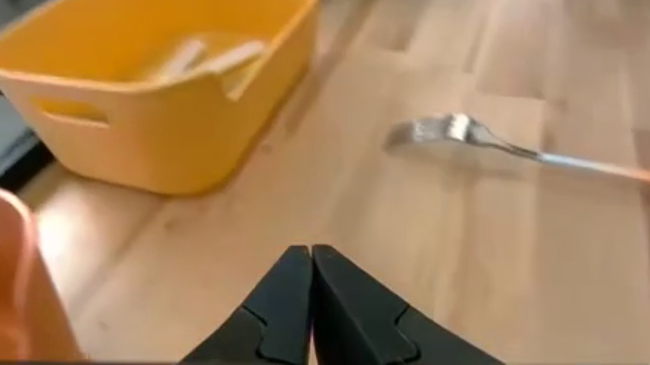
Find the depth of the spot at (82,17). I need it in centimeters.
29.9 centimeters.
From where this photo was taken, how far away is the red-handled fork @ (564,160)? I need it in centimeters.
26.0 centimeters.
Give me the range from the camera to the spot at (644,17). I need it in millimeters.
369 millimeters.
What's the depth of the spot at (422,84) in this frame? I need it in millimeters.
328 millimeters.
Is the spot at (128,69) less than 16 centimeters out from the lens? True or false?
False.
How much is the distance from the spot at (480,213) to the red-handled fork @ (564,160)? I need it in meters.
0.057 meters.
